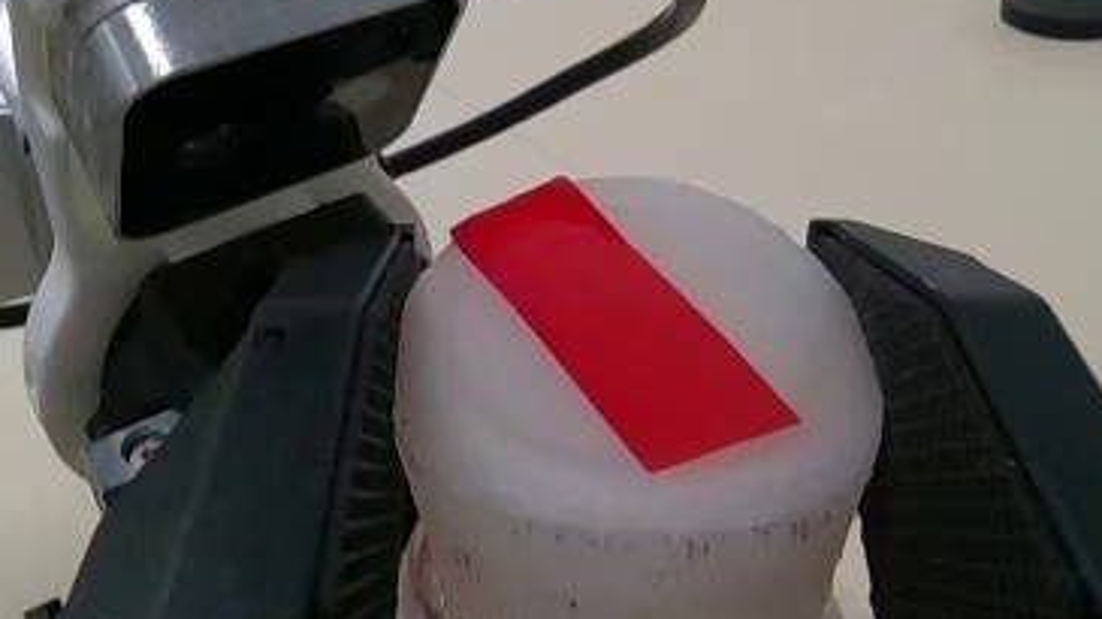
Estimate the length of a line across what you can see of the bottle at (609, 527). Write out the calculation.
Real size ≈ 2.9 cm
Opposite edges: (421, 524), (847, 532)
Size in the image = √((847 − 421)² + (532 − 524)²) = 426 px
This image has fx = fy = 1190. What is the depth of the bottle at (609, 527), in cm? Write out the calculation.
Depth = focal length × real size ÷ size in the image = 1190 × 2.9 ÷ 426 = 8.1 cm
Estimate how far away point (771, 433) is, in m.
0.078
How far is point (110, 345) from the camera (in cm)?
17.1
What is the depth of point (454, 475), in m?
0.079
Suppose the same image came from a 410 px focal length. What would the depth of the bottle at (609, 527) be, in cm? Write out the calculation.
Depth = focal length × real size ÷ size in the image = 410 × 2.9 ÷ 426 = 2.8 cm
